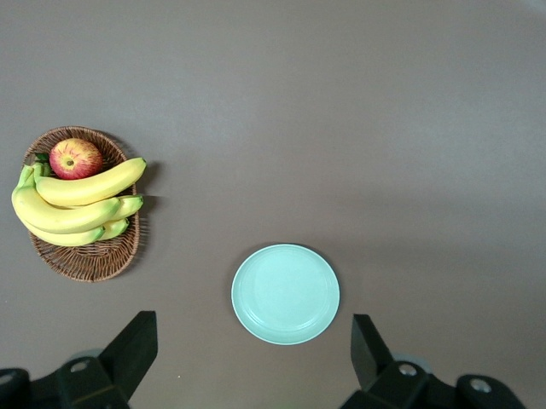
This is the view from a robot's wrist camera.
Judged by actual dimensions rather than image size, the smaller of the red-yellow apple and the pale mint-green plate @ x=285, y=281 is the red-yellow apple.
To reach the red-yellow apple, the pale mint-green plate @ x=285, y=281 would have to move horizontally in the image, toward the left.
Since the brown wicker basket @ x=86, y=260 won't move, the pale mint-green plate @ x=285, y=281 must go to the left in the image to meet it.
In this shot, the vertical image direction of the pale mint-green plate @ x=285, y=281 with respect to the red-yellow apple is down.
